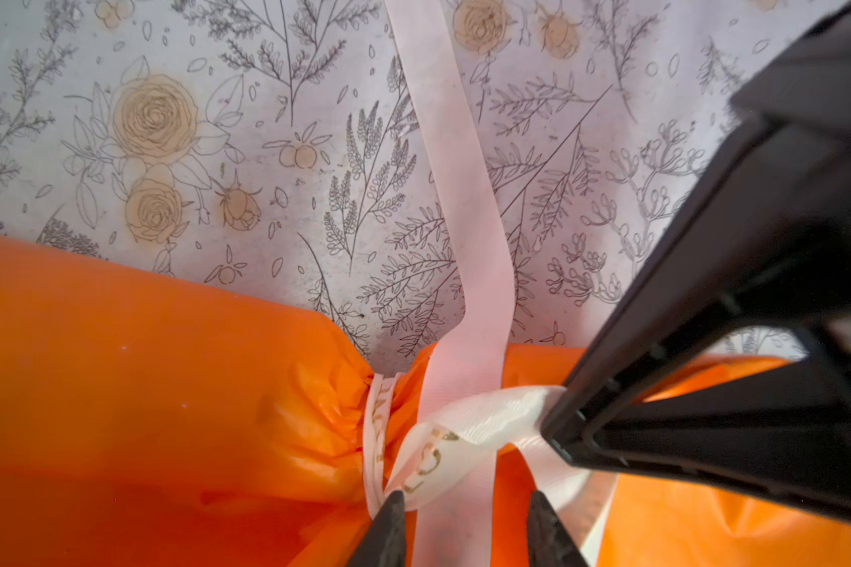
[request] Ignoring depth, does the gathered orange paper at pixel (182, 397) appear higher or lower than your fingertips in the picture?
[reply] In the picture, the gathered orange paper at pixel (182, 397) appears higher than the fingertips.
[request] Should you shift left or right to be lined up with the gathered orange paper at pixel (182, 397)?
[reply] To center on the gathered orange paper at pixel (182, 397), the arm must translate left.
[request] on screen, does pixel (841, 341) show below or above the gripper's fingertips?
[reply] In the frame, pixel (841, 341) is above the gripper's fingertips.
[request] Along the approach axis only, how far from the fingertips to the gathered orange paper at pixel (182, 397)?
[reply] The axial distance from the jaws to the gathered orange paper at pixel (182, 397) is 16 millimeters.
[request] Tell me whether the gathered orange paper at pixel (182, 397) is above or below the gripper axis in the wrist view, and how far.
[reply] On the wrist cam picture, the gathered orange paper at pixel (182, 397) is away from where the fingers aim, vertically, by 25 millimeters up.
